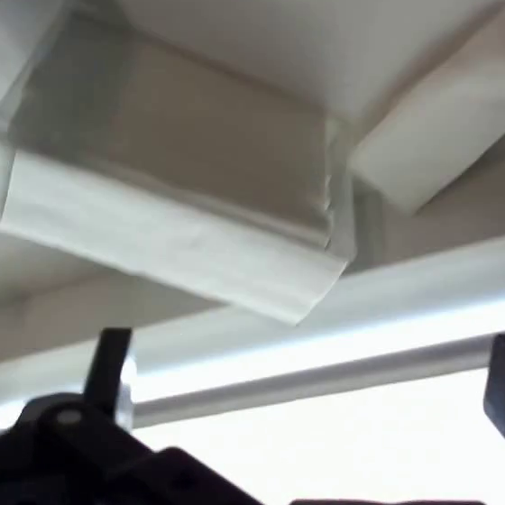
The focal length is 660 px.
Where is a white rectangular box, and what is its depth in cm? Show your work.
Pixel: (180, 129)
Endpoints: (0, 104), (354, 218)
Apparent span = √((354 - 0)² + (218 - 104)²) = 372 px
Real span ≈ 26.0 cm
Depth = focal length · real span / apparent span = 660 · 26.0 / 372 = 46.1 cm
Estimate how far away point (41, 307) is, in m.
0.795
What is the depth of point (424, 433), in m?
0.588
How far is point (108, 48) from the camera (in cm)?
52.4
